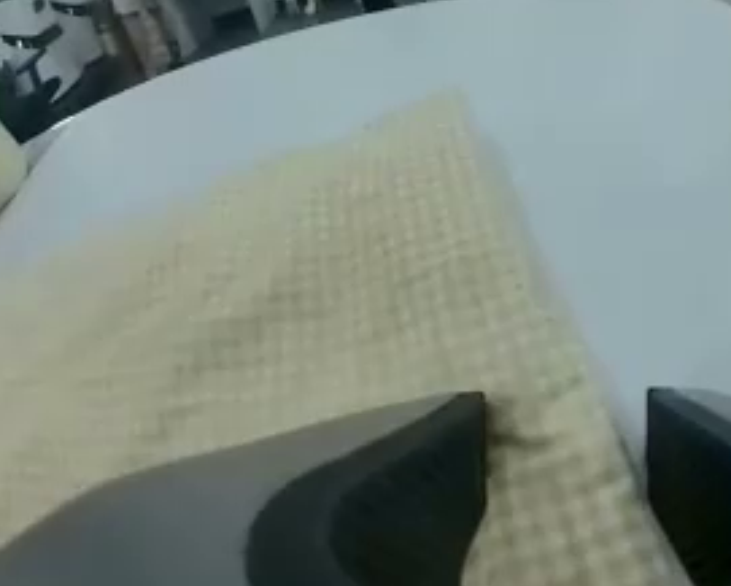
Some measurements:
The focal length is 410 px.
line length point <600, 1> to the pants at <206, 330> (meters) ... 0.408
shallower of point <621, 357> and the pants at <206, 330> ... point <621, 357>
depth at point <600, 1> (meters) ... 0.277
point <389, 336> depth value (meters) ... 0.132
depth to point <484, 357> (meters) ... 0.125
